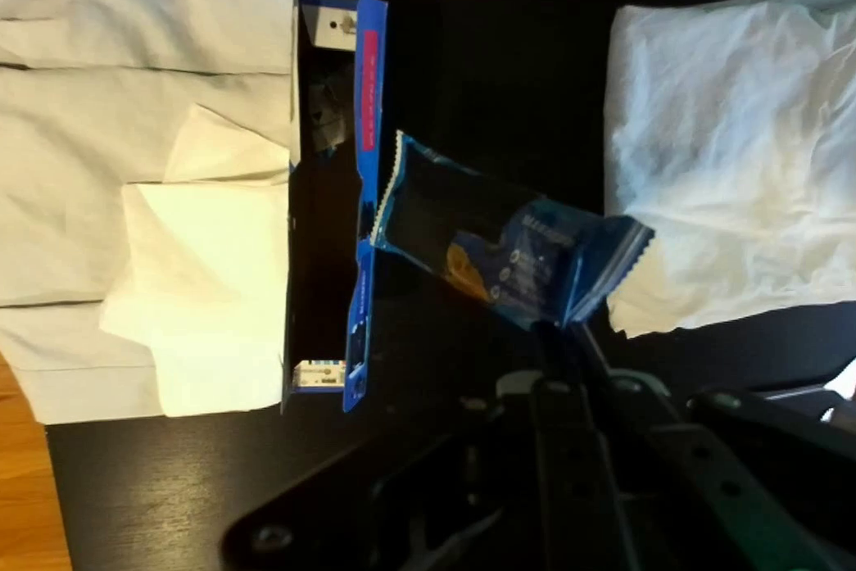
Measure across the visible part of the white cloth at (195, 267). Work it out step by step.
Actual size: about 21.6 cm
Opposite edges: (187, 415), (205, 109)
Size in pixels = sqrt((205 - 187)^2 + (415 - 109)^2) = 307 px
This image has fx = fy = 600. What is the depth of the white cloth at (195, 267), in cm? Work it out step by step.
Distance from the camera = focal length * actual size / size in pixels = 600 * 21.6 / 307 = 42.2 cm
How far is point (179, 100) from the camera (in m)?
0.372
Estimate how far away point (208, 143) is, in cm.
38.2
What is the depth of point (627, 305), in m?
0.491
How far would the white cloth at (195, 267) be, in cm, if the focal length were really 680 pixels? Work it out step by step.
Distance from the camera = focal length * actual size / size in pixels = 680 * 21.6 / 307 = 47.8 cm
